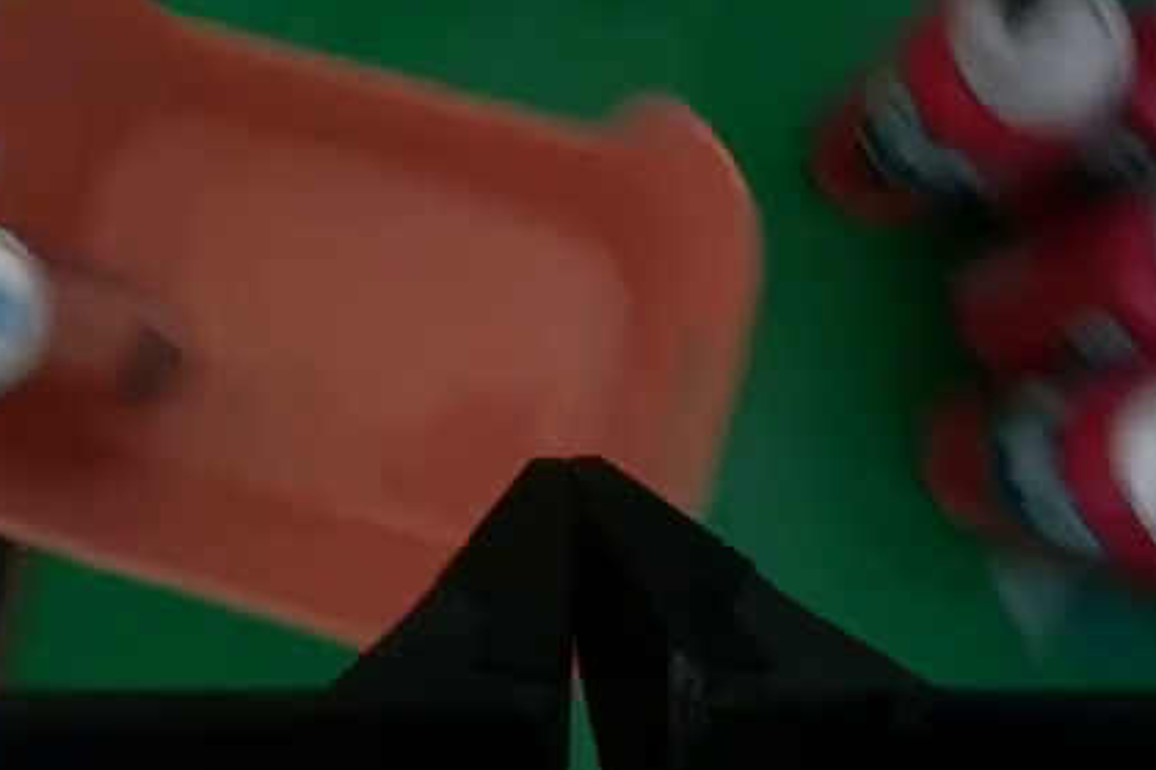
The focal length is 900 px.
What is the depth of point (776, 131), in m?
0.400
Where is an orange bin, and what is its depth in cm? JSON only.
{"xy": [448, 271], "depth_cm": 39.3}
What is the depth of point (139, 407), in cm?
38.5
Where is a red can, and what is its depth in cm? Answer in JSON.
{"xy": [1135, 470], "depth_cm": 26.6}
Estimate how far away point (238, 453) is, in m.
0.387
